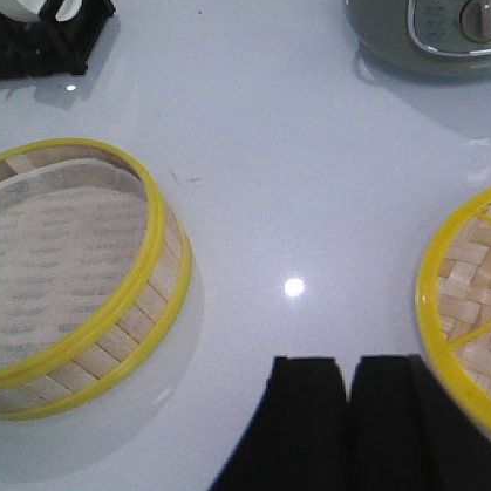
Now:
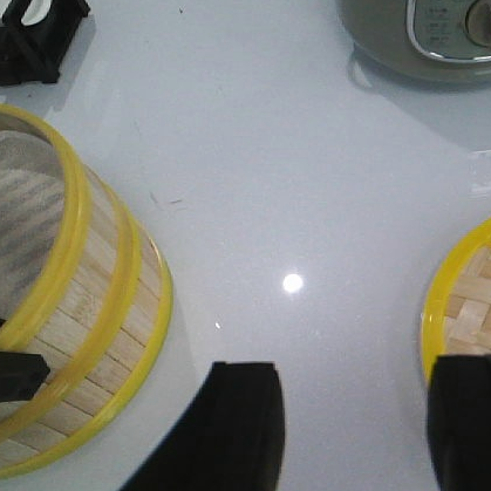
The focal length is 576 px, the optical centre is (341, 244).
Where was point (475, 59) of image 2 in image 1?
[469, 53]
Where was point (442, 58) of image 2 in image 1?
[439, 52]
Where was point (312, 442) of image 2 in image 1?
hidden
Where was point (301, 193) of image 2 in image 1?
[309, 173]
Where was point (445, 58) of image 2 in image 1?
[442, 52]
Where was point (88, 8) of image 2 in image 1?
[113, 9]
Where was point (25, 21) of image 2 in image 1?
[58, 17]
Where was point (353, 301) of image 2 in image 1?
[355, 267]
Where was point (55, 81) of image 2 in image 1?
[83, 73]
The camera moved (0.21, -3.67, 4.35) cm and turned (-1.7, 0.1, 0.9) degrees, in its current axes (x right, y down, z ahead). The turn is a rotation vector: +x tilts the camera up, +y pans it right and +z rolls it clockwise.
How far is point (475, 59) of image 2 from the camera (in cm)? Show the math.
In image 1: (469, 53)
Lens distortion: small
Without the rotation = (469, 53) rotated by (1.7, -0.1, -0.9) degrees = (466, 32)
Disparity in y = 32 - 59 = -27 px
Pixels from centre = 32 - 244 = -212 px
Depth = (focal length × move down - pixels from centre × move ahead) / disparity = (576 × (-3.67) - (-212) × 4.35) / (-27) = (-2113.92 - (-922.2)) / (-27) = -1191.72 / (-27) = 44.1 cm
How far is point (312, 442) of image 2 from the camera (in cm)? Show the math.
In image 1: hidden, so can't triangulate
Depth ≈ 36.5 cm
